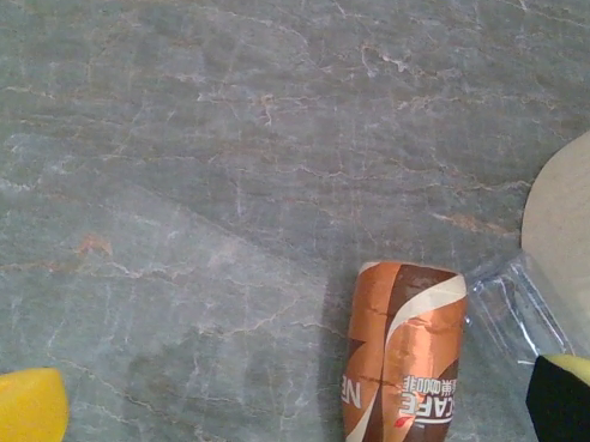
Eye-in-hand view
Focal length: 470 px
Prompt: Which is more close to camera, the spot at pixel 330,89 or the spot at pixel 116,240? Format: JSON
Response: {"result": "spot at pixel 116,240"}

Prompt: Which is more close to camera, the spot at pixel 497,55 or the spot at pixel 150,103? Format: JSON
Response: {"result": "spot at pixel 150,103"}

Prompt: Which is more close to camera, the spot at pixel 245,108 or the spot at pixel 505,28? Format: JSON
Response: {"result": "spot at pixel 245,108"}

